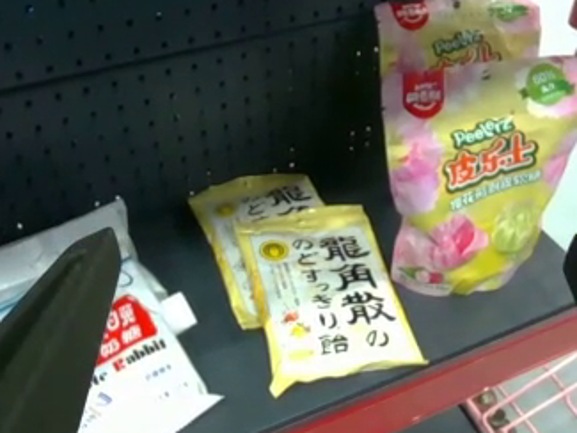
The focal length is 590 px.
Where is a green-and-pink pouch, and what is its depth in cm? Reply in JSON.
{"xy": [473, 144], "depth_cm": 46.1}
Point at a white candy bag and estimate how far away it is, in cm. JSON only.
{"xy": [135, 348], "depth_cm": 45.5}
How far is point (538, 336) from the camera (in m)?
0.532
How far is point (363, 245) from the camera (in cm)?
55.6
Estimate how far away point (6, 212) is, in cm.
55.1
